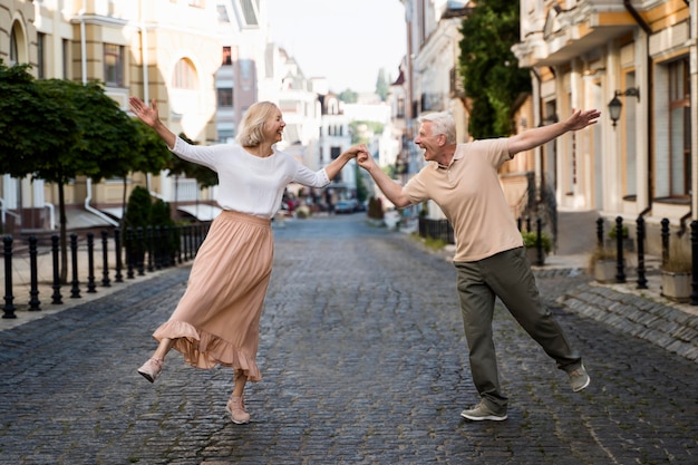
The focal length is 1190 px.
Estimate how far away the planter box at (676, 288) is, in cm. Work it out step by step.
Edge pixels: (676, 272), (676, 301)
Real size ≈ 28.6 cm
Size in pixels = 301 - 272 = 29 px
Distance = focal length · real size / size in pixels = 1190 · 28.6 / 29 = 1173.6 cm
